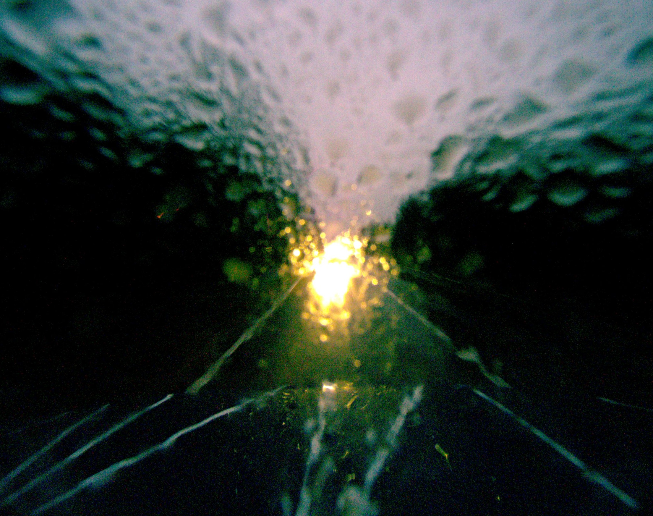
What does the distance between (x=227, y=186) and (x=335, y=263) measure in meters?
11.7

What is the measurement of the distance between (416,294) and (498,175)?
17.5 m

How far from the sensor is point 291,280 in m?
13.8

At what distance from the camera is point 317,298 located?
8.75 m

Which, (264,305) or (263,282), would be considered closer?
(264,305)

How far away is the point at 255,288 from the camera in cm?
1218

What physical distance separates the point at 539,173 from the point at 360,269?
1557 centimetres

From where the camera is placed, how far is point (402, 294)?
8847 mm

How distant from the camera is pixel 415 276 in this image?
543 inches

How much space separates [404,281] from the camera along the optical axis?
38.5ft

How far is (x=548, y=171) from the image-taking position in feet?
67.7

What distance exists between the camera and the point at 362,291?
949 cm

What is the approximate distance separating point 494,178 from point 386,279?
1472 cm

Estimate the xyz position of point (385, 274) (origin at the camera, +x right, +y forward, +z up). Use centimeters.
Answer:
(325, 1476, -90)

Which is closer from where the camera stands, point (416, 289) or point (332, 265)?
point (416, 289)

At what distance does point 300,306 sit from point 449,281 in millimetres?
7455

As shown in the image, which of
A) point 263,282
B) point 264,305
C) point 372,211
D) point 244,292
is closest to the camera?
point 372,211

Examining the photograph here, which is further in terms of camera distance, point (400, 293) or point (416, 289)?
point (416, 289)

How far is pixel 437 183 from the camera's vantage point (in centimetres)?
2645

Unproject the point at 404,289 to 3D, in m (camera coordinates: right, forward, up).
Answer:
(2.80, 9.67, -1.15)

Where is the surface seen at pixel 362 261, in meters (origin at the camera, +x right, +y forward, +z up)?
(3.42, 25.48, -0.38)

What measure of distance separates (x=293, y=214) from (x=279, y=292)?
4467 cm

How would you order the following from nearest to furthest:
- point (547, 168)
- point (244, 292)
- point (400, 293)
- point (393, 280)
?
point (400, 293) → point (244, 292) → point (393, 280) → point (547, 168)
